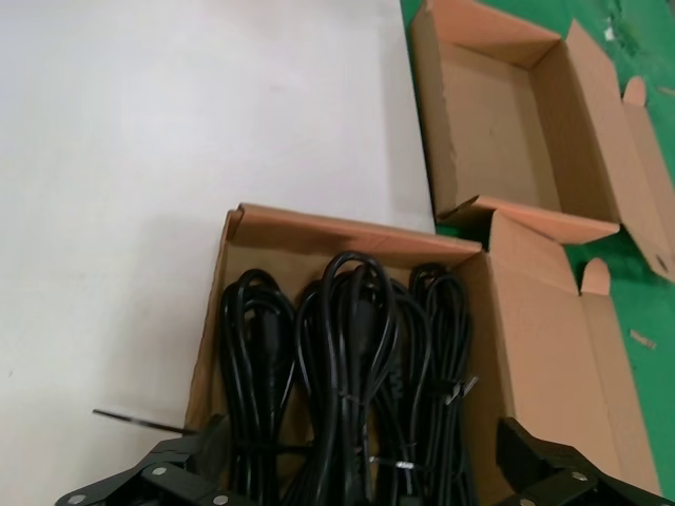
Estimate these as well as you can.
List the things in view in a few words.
Two open boxes, black cables, white surface, green floor, gripper fingers
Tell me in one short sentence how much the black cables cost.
I can't tell the cables' price from a photo.
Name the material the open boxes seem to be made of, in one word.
Cardboard
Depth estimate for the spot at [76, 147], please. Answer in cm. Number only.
26.7
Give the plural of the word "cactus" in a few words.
Cacti or cactuses
